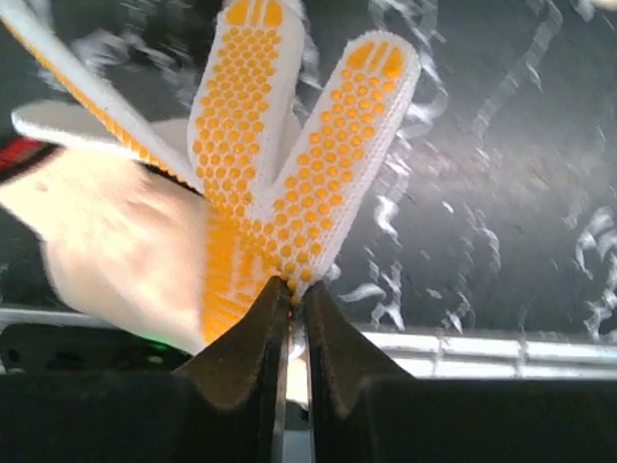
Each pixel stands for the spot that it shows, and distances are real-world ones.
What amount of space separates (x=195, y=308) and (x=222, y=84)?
14.3cm

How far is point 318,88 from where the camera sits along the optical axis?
0.770 feet

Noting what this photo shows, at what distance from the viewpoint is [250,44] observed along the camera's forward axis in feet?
0.493

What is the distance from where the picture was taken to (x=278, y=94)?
0.486 feet

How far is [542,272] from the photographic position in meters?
0.282

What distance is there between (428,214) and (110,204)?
15.8 centimetres

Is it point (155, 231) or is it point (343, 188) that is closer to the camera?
point (343, 188)

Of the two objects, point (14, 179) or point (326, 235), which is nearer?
point (326, 235)

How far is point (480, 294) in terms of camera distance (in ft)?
0.955

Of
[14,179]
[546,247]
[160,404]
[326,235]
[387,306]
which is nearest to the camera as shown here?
[160,404]

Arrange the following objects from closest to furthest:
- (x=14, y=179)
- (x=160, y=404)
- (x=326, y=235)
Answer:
(x=160, y=404) → (x=326, y=235) → (x=14, y=179)

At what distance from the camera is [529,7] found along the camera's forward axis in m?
0.214

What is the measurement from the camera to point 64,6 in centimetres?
22.0

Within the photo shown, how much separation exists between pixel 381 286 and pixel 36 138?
0.190 m

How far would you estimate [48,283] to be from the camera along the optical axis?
30.0 centimetres

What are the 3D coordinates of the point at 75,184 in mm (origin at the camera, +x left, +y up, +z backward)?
(113, 23, -251)

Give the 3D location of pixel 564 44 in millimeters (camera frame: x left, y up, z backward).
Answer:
(-109, 79, -221)

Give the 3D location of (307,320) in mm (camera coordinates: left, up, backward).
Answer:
(0, -19, -113)

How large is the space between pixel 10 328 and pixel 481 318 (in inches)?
10.84

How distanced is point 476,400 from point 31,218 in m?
0.273

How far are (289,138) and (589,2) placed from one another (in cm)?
15.0

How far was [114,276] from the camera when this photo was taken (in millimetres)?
265

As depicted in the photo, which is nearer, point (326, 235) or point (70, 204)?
point (326, 235)
